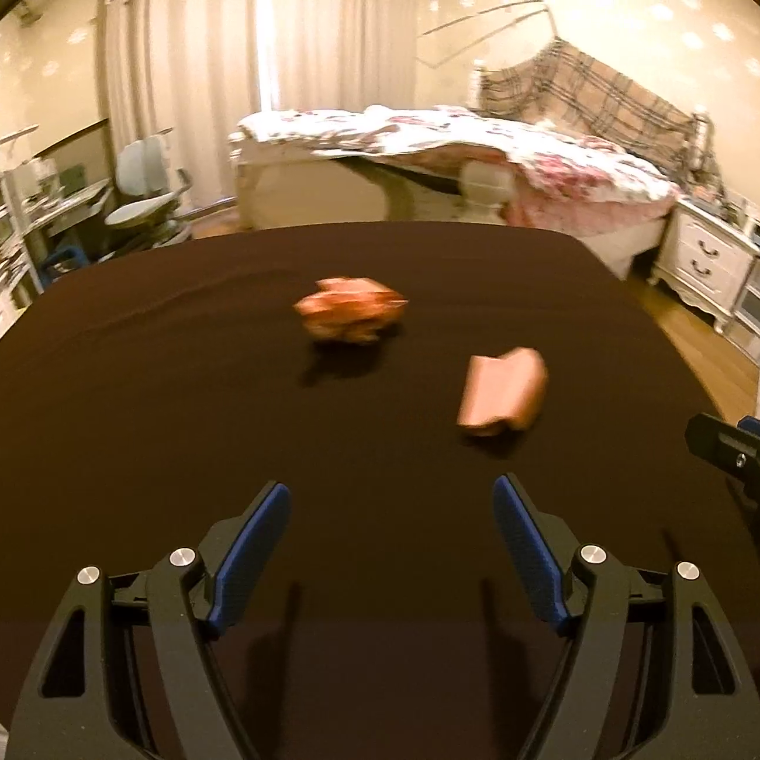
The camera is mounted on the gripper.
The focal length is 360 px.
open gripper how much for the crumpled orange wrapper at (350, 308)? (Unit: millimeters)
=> 39 millimeters
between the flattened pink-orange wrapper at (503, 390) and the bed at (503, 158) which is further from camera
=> the bed
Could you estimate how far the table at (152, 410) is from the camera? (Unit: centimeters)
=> 19 centimeters
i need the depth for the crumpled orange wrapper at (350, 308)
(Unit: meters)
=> 0.20 meters
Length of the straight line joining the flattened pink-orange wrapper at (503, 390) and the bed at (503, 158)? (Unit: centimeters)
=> 49 centimeters
